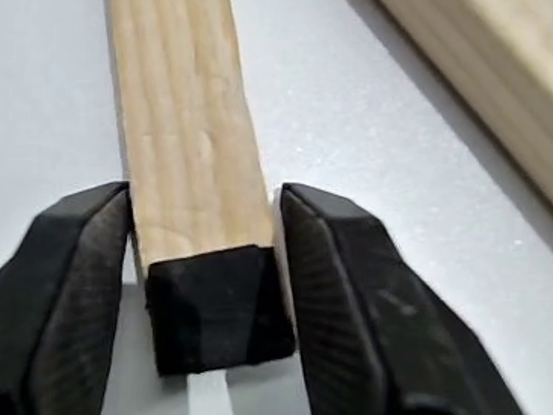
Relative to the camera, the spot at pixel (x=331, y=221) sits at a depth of 0.08 metres.
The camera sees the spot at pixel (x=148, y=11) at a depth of 0.10 metres.
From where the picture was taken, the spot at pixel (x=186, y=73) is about 0.10 metres away.
